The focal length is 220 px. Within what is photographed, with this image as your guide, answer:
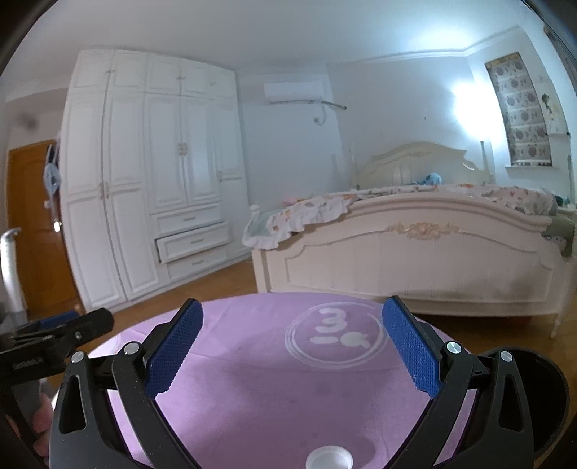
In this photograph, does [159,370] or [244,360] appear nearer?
[159,370]

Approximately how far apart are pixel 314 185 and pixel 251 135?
112.4 cm

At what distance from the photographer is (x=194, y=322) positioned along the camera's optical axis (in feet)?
0.31

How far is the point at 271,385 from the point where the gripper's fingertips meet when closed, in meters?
0.15

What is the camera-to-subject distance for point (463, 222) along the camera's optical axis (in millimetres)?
706

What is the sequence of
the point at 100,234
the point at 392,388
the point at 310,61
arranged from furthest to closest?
the point at 310,61 → the point at 100,234 → the point at 392,388

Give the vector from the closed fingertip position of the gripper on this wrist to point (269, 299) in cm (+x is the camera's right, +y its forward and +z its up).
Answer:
(-4.1, 29.1, -7.6)

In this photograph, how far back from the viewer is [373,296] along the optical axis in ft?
3.40

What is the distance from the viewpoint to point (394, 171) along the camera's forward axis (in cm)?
261.3

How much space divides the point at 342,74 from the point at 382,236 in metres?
3.07

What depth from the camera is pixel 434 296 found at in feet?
2.79

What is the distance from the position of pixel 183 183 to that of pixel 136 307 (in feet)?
4.38

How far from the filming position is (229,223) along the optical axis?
264.9 cm

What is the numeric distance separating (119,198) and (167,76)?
58.44 inches

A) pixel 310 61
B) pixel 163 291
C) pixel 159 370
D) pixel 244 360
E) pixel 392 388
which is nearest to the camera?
pixel 159 370

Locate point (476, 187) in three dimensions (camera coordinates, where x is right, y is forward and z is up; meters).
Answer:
(0.787, 0.680, 0.230)

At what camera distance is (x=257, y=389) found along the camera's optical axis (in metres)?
0.21

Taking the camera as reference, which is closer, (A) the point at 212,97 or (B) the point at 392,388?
(B) the point at 392,388

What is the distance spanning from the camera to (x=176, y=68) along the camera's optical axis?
1.76 metres

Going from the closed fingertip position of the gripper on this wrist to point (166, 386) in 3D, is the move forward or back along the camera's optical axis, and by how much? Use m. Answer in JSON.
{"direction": "back", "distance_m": 0.068}

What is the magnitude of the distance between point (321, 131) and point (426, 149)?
4.898 ft

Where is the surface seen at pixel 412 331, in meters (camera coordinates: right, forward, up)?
(0.050, 0.077, -0.037)

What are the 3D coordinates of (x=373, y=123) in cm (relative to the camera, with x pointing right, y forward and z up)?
(115.3, 263.5, 163.4)

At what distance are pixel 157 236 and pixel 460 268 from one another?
2.33 metres

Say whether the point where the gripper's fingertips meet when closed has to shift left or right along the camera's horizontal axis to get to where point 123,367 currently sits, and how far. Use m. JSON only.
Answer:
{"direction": "left", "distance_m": 0.057}

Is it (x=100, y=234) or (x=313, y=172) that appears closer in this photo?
(x=100, y=234)

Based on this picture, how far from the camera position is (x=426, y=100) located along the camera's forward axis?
2.07 m
